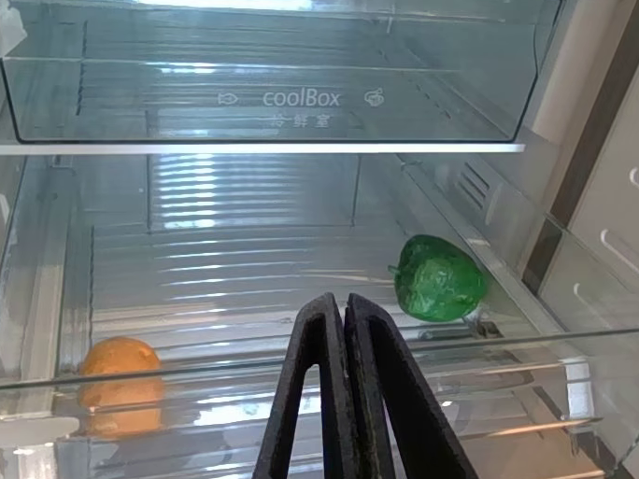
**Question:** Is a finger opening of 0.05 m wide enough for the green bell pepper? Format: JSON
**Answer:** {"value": false}

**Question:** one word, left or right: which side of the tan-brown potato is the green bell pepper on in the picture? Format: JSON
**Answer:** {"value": "right"}

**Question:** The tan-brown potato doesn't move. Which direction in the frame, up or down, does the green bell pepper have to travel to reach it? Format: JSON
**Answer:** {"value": "down"}

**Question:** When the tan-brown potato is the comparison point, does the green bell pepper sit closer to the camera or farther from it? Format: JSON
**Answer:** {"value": "farther"}

